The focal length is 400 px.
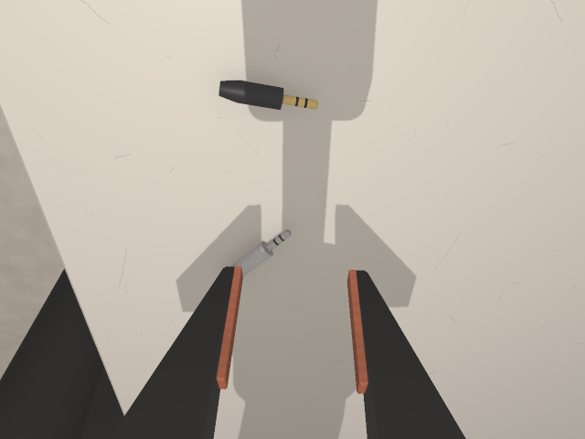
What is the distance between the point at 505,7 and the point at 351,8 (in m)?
0.06

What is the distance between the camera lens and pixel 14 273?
1068mm

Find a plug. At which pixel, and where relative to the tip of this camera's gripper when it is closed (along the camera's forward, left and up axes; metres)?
(261, 95), offset (0.030, 0.012, 0.061)

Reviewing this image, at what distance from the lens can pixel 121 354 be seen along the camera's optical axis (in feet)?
0.75

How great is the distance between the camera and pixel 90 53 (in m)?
0.14

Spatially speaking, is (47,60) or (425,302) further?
(425,302)

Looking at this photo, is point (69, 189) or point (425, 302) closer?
point (69, 189)

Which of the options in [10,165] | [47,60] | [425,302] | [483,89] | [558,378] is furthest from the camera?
[10,165]

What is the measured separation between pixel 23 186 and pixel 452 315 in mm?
1010

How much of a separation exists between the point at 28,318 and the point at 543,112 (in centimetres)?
136.2

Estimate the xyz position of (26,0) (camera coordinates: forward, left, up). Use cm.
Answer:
(13.1, 8.7, 7.1)

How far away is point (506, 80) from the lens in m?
0.16

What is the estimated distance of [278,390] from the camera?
10.35 inches

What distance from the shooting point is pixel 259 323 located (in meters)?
0.23

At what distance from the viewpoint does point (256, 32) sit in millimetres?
142

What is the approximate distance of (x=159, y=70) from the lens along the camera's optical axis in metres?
0.15

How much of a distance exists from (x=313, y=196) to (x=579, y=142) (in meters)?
0.12

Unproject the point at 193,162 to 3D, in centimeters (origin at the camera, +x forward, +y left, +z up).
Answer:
(16.8, 4.1, 2.4)
